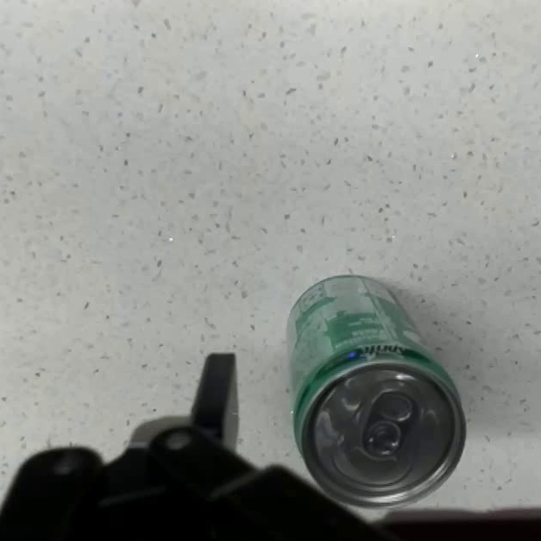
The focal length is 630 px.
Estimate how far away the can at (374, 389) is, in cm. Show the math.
Physical span ~ 5.3 cm
Edge pixels: (293, 395), (453, 384)
Apparent span = sqrt((453 - 293)**2 + (395 - 384)**2) = 160 px
Depth = focal length * physical span / apparent span = 630 * 5.3 / 160 = 20.9 cm
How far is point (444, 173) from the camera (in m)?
0.278
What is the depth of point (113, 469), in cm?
11.6
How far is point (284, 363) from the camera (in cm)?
30.1
